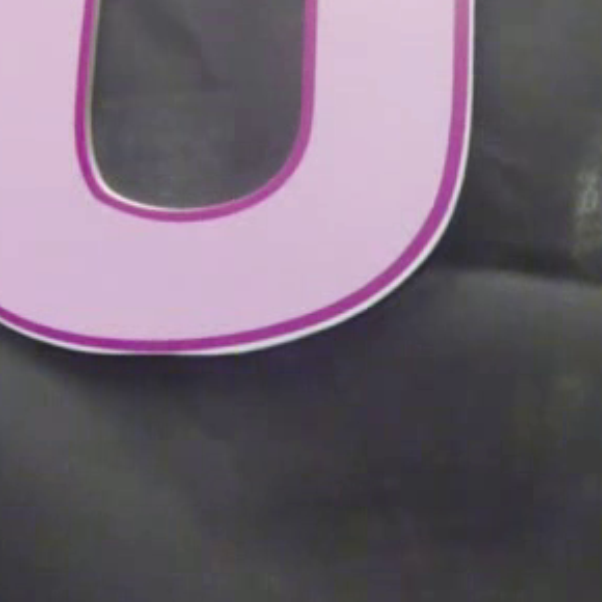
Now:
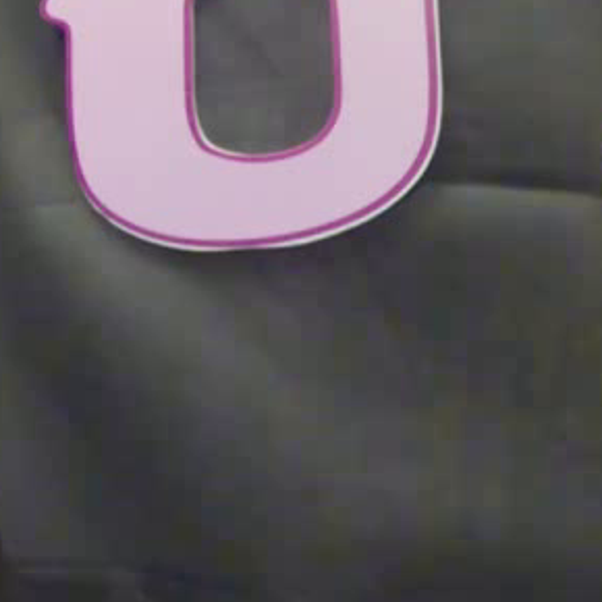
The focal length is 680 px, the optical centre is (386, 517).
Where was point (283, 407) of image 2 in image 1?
[215, 569]
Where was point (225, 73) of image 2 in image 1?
[135, 79]
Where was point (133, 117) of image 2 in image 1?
[4, 142]
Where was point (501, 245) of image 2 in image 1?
[535, 362]
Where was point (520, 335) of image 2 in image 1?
[546, 487]
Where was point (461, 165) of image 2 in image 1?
[494, 242]
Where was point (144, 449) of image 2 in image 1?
out of view
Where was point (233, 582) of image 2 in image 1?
out of view
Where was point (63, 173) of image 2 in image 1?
out of view
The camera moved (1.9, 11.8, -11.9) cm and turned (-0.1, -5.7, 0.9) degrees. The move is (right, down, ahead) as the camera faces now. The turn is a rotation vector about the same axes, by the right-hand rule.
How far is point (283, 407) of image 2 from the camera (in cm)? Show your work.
In image 1: (215, 569)
Lens distortion: too large to triangulate
Depth ≈ 46.5 cm
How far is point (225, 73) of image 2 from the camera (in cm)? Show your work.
In image 1: (135, 79)
Lens distortion: too large to triangulate
Depth ≈ 34.6 cm
